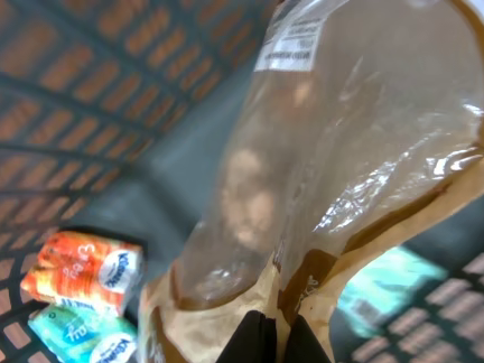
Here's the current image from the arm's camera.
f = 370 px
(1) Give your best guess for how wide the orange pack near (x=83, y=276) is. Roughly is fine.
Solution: 0.07 meters.
